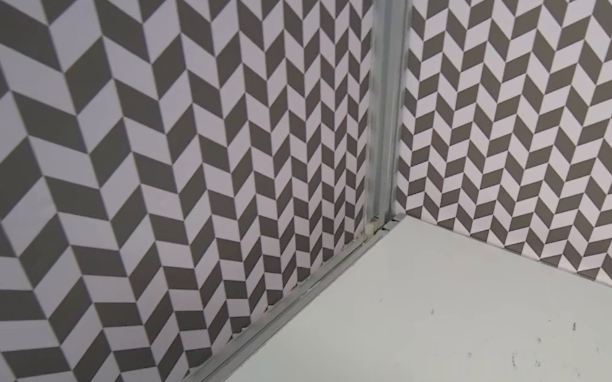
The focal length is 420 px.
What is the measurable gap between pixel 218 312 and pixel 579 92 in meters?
0.426

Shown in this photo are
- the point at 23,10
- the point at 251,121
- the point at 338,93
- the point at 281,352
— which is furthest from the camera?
the point at 338,93

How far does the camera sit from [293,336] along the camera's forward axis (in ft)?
1.213

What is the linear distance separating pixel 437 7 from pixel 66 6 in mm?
363

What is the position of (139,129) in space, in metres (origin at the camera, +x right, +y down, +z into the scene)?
(-0.096, -0.031, 0.314)

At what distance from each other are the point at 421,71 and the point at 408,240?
19.4 centimetres

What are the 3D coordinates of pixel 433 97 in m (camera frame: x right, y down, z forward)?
(0.161, -0.109, 0.524)

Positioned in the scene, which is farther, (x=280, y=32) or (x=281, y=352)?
(x=280, y=32)

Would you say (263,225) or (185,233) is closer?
(185,233)

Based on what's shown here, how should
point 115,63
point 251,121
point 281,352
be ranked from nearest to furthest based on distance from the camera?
point 115,63
point 281,352
point 251,121

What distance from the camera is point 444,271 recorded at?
1.422 ft

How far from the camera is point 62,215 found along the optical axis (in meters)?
0.286

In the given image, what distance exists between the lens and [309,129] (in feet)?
1.497

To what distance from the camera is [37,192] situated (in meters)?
0.274

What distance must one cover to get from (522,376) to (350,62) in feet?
1.155

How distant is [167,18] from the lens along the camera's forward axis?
31.5 cm

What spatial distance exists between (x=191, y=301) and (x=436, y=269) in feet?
0.801

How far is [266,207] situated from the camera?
1.402ft

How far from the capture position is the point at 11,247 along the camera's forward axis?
26.9cm

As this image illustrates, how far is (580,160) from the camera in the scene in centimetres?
42.9

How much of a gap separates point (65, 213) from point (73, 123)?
0.047 metres

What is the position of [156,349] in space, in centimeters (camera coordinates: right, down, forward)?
(-11.4, 12.0, 35.7)
